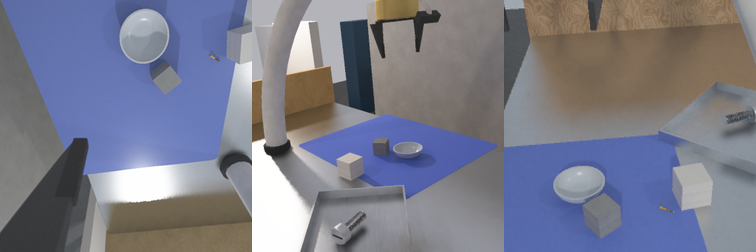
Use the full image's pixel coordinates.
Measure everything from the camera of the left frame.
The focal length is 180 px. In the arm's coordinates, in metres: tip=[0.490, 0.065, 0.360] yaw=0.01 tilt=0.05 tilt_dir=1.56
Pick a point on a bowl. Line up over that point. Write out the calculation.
Bowl: at (144, 36)
Where the gripper would land: (139, 46)
Offset right in the picture ≈ 0.009 m
Offset up in the picture ≈ 0.018 m
Picture right, in the arm's axes = (cos(yaw), sin(yaw)) = (cos(0.01), sin(0.01)) = (1.000, 0.010)
Picture up, in the arm's axes = (-sin(yaw), cos(yaw)) = (-0.010, 1.000)
Move = offset right × picture right + offset up × picture up = 0.009 × (1.000, 0.010) + 0.018 × (-0.010, 1.000) = (0.009, 0.018) m
Target = tip + move = (0.490, 0.065) + (0.009, 0.018) = (0.499, 0.083) m
Length of the move = √(0.009² + 0.018²) = 0.02012 m
Lined up before moving (within 0.02 m)? 0.02012 ≥ 0.02, so no
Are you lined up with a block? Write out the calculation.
Block: at (165, 77)
Where the gripper would land: (139, 46)
Offset right in the picture ≈ 0.049 m
Offset up in the picture ≈ -0.050 m
Picture right, in the arm's axes = (cos(yaw), sin(yaw)) = (cos(0.01), sin(0.01)) = (1.000, 0.010)
Picture up, in the arm's axes = (-sin(yaw), cos(yaw)) = (-0.010, 1.000)
Move = offset right × picture right + offset up × picture up = 0.049 × (1.000, 0.010) + (-0.050) × (-0.010, 1.000) = (0.050, -0.050) m
Target = tip + move = (0.490, 0.065) + (0.050, -0.050) = (0.540, 0.015) m
Length of the move = √(0.050² + (-0.050)²) = 0.071 m
Lined up (within 0.02 m)? 0.071 ≥ 0.02, so no
